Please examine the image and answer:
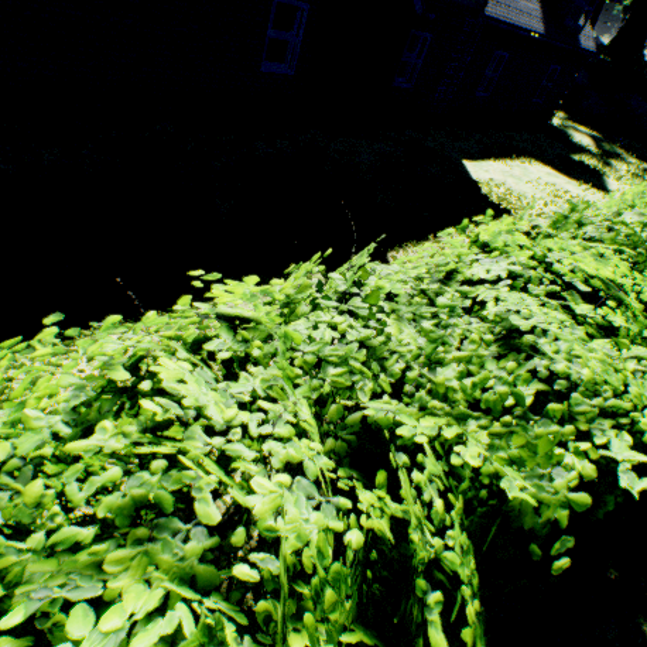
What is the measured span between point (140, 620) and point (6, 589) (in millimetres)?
402

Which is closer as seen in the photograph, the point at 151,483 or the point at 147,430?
the point at 151,483

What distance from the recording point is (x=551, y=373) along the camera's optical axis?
327 centimetres

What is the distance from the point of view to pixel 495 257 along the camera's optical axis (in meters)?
3.96

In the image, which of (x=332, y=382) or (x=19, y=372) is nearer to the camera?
(x=19, y=372)

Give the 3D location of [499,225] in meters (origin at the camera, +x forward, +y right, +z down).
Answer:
(4.03, 1.59, -0.89)

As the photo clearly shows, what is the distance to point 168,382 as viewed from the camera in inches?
74.8

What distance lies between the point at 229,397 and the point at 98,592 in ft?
2.75

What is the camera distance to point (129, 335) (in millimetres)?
2168

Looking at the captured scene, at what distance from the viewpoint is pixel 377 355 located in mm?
2879

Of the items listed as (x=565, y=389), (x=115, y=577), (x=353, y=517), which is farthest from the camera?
(x=565, y=389)

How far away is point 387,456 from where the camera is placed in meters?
2.32

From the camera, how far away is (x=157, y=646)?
145 cm

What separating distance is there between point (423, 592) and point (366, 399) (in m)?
0.97

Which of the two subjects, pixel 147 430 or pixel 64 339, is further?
pixel 64 339

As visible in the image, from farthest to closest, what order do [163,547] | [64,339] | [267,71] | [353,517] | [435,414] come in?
[267,71]
[64,339]
[435,414]
[353,517]
[163,547]

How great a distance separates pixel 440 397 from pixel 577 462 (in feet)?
2.28

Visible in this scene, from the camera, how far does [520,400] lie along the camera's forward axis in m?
2.30

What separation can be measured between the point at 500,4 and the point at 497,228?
15.3 m

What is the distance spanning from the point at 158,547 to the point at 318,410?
2.21 metres

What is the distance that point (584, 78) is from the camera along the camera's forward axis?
30.0 metres

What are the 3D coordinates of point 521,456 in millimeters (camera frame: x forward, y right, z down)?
(2083, 897, 599)

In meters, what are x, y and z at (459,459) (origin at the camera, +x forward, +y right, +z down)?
(1.96, 0.58, 0.58)
